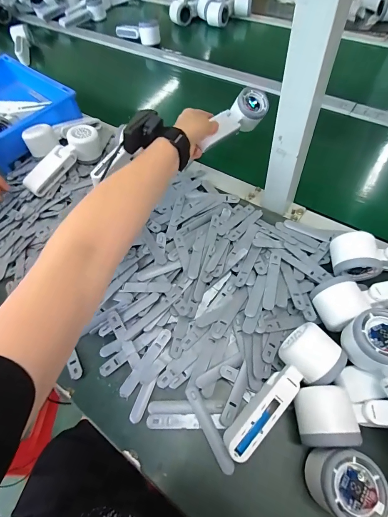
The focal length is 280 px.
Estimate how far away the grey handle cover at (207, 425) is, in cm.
32.5
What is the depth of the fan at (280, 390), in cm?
32.0
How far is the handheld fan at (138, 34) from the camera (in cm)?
89.0
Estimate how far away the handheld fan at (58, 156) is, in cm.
53.4
